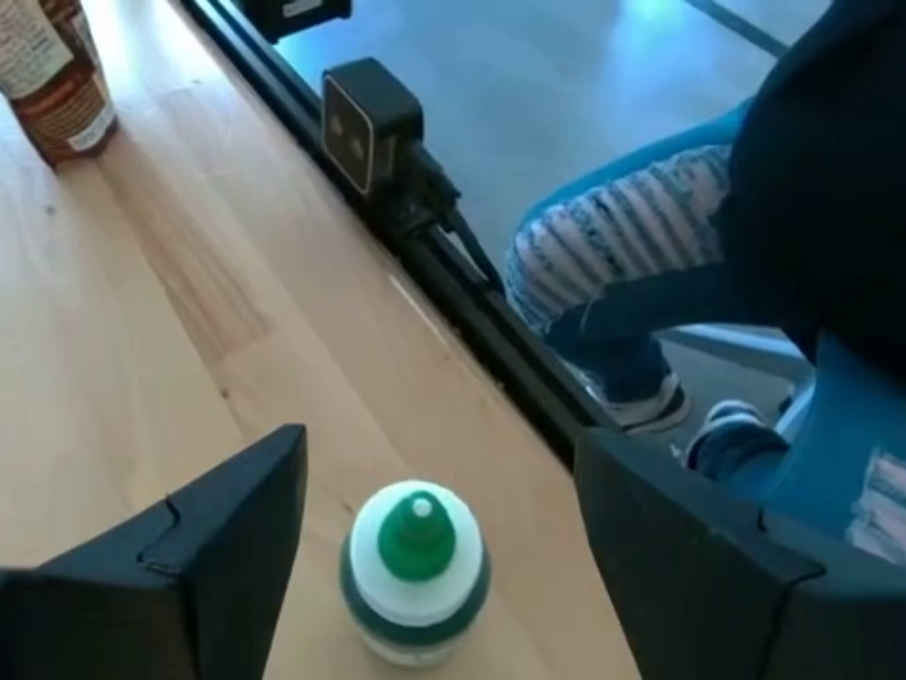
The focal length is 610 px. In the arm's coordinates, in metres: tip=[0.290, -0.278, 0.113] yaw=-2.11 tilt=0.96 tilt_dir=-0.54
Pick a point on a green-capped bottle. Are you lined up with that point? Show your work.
Green-capped bottle: pixel (412, 556)
Spot straight below the gripper: (434, 484)
Offset right in the picture ≈ -0.005 m
Offset up in the picture ≈ -0.013 m
Picture right, in the arm's axes = (cos(yaw), sin(yaw)) = (cos(-2.11), sin(-2.11)) = (-0.513, -0.858)
Picture up, in the arm's axes = (-sin(yaw), cos(yaw)) = (0.858, -0.513)
Move = offset right × picture right + offset up × picture up = -0.005 × (-0.513, -0.858) + (-0.013) × (0.858, -0.513) = (-0.009, 0.011) m
New position = tip + move = (0.290, -0.278) + (-0.009, 0.011) = (0.281, -0.267) m
Length of the move = √((-0.009)² + 0.011²) = 0.014 m
Lined up (within 0.02 m)? 0.014 < 0.02, so yes
